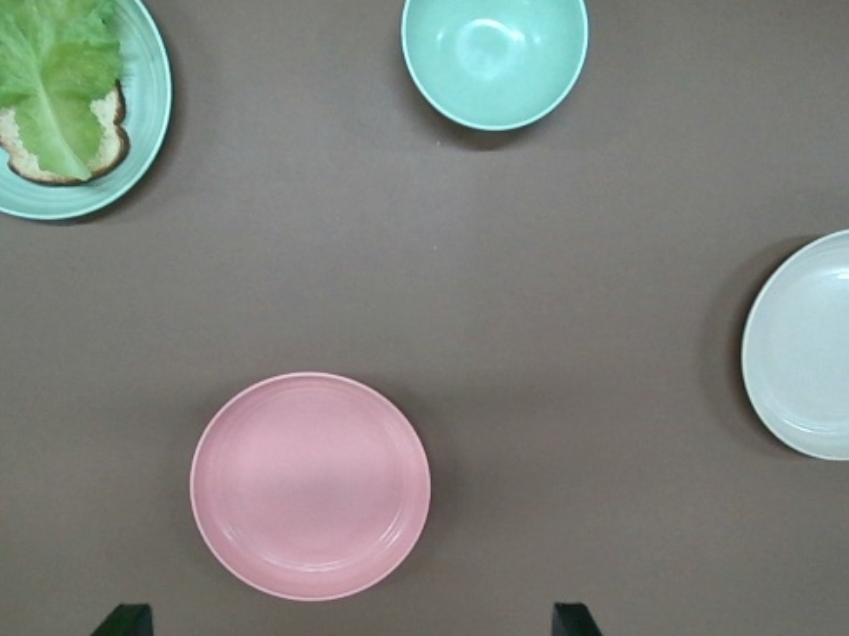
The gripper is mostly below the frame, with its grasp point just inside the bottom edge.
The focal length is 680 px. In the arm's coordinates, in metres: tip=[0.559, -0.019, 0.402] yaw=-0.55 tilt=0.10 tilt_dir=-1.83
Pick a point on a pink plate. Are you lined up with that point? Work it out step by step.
Pink plate: pixel (309, 469)
Where the gripper would land: (370, 346)
Offset right in the picture ≈ -0.056 m
Offset up in the picture ≈ -0.104 m
Picture right, in the arm's axes = (cos(yaw), sin(yaw)) = (cos(-0.55), sin(-0.55)) = (0.853, -0.523)
Picture up, in the arm's axes = (-sin(yaw), cos(yaw)) = (0.523, 0.853)
Move = offset right × picture right + offset up × picture up = -0.056 × (0.853, -0.523) + (-0.104) × (0.523, 0.853) = (-0.102, -0.059) m
Target = tip + move = (0.559, -0.019) + (-0.102, -0.059) = (0.457, -0.078) m
Length of the move = √((-0.102)² + (-0.059)²) = 0.118 m
Lined up (within 0.02 m)? 0.118 ≥ 0.02, so no
